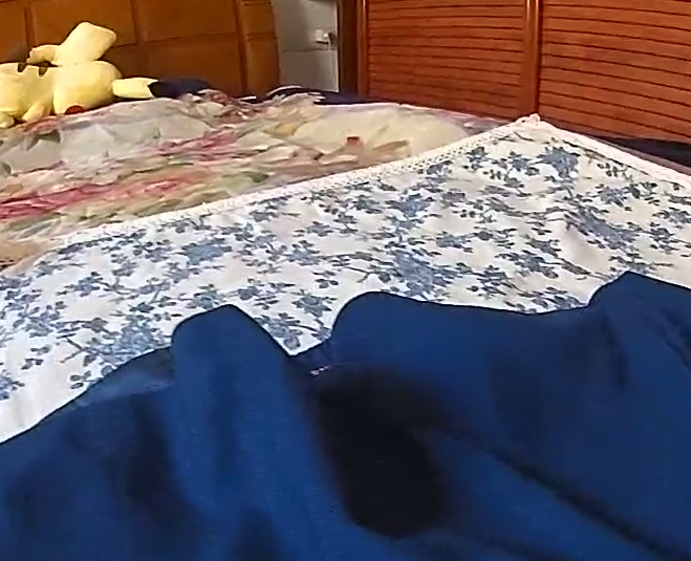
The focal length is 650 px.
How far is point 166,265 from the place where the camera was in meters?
0.567

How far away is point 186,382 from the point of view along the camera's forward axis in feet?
0.891

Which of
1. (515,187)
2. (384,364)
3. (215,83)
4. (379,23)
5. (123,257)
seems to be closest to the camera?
(384,364)

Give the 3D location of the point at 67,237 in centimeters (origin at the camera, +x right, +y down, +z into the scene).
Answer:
(-30.3, -5.9, 66.7)

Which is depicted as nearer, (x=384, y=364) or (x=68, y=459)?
(x=68, y=459)

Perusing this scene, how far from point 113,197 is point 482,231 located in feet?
1.722

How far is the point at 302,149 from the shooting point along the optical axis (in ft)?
3.432

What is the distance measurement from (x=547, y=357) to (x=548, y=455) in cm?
7.4

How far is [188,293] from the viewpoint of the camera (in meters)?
0.501

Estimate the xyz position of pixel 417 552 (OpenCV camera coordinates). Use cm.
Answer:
(2.2, 8.0, 17.8)

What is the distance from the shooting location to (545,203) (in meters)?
0.672

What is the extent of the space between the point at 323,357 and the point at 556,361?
0.128 metres

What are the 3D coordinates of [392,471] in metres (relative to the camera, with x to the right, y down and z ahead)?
(0.018, 0.072, 0.236)

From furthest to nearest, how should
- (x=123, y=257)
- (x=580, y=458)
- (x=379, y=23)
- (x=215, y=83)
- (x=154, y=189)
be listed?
(x=215, y=83) > (x=379, y=23) > (x=154, y=189) > (x=123, y=257) > (x=580, y=458)

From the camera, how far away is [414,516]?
0.206 m

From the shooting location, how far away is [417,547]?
18.0cm

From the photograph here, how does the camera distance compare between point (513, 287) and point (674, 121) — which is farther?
point (674, 121)

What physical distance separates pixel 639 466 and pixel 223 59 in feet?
6.134

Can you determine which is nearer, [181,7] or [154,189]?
[154,189]

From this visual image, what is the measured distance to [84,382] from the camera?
1.226ft

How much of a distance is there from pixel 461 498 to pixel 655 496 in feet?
0.265

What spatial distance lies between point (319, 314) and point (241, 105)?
1.332 m

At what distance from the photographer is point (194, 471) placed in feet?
0.810
